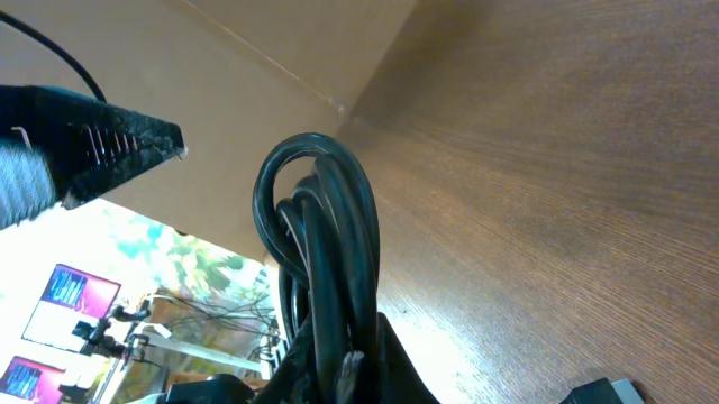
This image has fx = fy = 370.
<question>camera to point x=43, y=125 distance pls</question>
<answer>Approx. 18.3 cm</answer>
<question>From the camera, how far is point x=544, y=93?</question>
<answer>Approx. 37.0 cm</answer>
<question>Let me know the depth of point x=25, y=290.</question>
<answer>Approx. 202.8 cm</answer>
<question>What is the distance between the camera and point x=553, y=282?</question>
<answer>Approx. 27.2 cm</answer>
